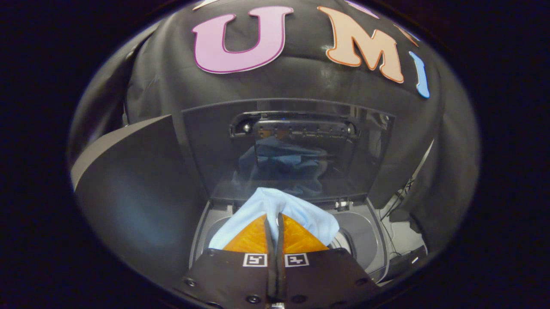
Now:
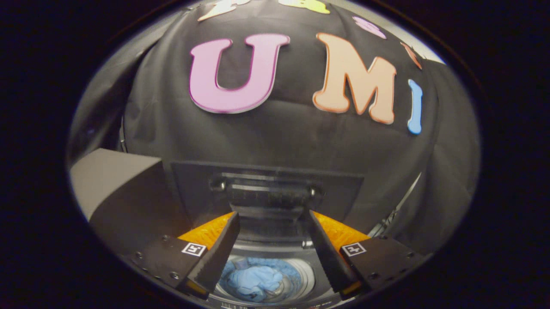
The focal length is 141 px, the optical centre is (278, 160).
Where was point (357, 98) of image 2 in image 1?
[367, 57]
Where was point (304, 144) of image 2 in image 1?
[322, 98]
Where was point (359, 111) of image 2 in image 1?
[371, 68]
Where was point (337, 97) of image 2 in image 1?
[349, 54]
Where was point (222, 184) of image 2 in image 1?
[246, 126]
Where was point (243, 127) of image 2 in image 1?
[258, 83]
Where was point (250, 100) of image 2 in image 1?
[262, 57]
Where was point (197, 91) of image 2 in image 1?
[204, 58]
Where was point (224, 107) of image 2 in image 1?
[235, 68]
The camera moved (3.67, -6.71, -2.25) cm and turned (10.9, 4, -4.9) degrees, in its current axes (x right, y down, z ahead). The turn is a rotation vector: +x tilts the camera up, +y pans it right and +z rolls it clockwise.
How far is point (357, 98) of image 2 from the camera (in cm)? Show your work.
Match in image 1: (367, 57)
Lens distortion: too large to triangulate
Depth by eye ≈ 34.3 cm
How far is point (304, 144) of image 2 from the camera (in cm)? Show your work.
Match in image 1: (322, 98)
Lens distortion: too large to triangulate
Depth by eye ≈ 40.3 cm
